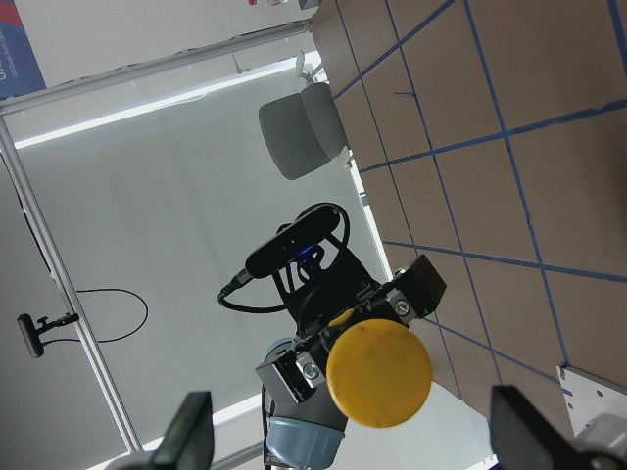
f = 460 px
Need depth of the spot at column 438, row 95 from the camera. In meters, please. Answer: It's roughly 0.884 meters from the lens.
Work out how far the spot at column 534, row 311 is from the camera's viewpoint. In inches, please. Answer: Approximately 33.1 inches.
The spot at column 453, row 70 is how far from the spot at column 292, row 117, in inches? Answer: 53.3 inches or so.
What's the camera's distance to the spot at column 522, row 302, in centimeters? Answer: Somewhere near 86.7 centimeters.
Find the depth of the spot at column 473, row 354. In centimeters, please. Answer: I'd estimate 113.2 centimeters.
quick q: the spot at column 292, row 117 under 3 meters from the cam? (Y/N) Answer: Y.
